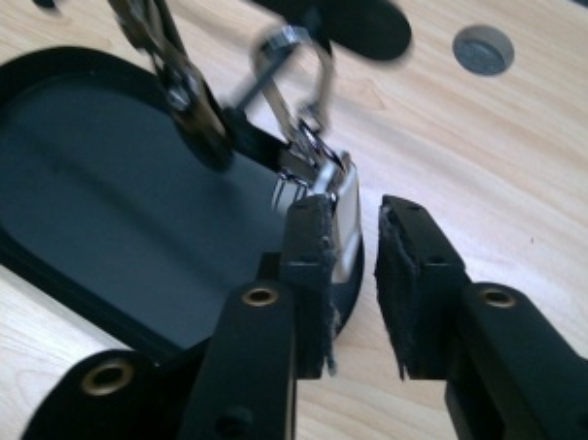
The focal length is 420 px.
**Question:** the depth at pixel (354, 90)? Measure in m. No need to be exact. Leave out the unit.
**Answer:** 0.32

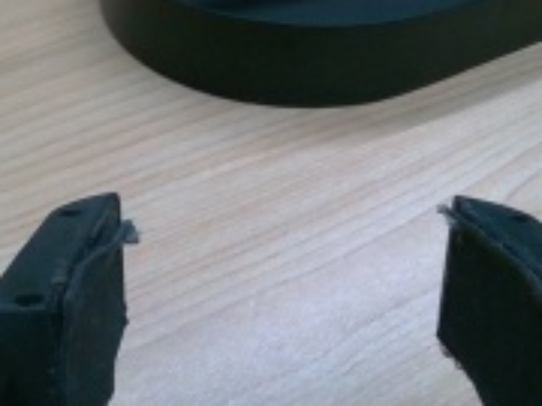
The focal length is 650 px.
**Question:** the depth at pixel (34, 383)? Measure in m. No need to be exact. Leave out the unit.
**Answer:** 0.07

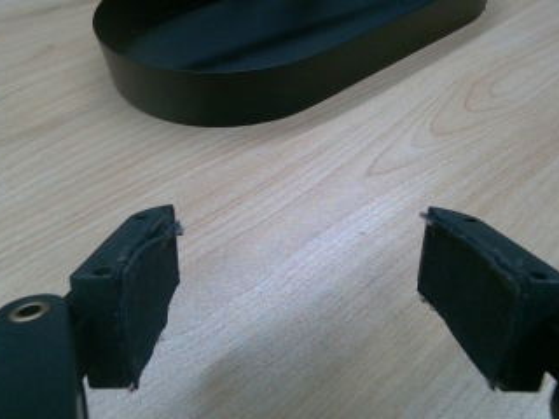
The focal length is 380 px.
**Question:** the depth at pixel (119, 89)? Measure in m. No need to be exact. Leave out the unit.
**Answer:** 0.21

